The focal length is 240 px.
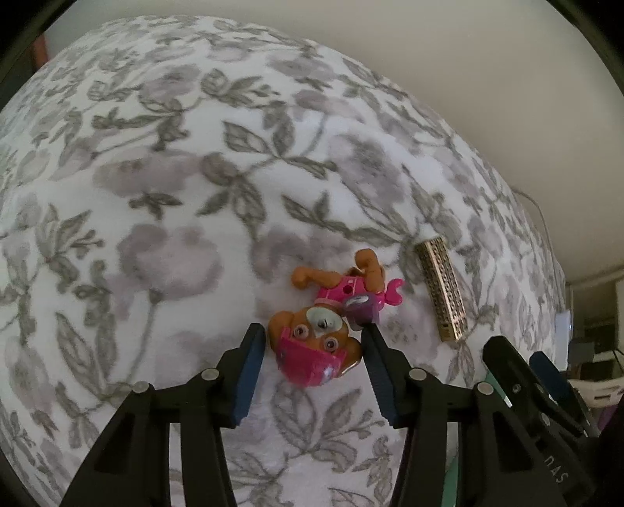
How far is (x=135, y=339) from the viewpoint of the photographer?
103 millimetres

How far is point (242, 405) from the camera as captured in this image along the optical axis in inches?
2.77

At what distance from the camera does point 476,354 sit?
171 mm

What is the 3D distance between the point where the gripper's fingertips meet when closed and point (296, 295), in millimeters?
22

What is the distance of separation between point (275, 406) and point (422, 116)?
32.5 cm

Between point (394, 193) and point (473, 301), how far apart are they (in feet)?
0.40

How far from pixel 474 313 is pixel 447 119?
28.4 cm

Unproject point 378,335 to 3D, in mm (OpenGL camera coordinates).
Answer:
(30, -30, -100)

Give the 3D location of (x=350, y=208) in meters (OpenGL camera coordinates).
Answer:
(0.027, 0.041, -0.160)

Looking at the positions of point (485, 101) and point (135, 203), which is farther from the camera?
point (485, 101)

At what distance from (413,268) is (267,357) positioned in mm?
119

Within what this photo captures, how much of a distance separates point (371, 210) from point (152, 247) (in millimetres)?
147

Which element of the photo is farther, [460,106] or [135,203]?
[460,106]

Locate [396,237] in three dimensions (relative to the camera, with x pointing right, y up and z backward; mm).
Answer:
(63, 22, -168)

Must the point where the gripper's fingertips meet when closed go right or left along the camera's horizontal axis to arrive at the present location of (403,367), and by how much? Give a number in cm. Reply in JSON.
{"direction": "right", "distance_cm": 3.4}

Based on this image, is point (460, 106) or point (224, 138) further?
point (460, 106)

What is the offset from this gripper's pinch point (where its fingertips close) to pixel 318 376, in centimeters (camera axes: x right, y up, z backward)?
(0.4, -1.4, 3.1)

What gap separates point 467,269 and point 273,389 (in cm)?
18.8

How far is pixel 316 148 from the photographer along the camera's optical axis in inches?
6.52

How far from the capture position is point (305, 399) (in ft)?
0.41

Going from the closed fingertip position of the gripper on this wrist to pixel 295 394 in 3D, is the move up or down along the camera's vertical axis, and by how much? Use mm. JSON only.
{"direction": "down", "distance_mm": 38}

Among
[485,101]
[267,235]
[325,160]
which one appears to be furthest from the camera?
[485,101]

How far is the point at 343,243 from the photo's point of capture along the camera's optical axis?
0.501 ft

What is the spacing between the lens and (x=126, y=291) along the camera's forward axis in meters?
0.11

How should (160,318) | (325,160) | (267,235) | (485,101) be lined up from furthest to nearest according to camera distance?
1. (485,101)
2. (325,160)
3. (267,235)
4. (160,318)

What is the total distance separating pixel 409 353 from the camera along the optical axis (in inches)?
5.93

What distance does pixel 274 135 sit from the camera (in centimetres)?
15.8
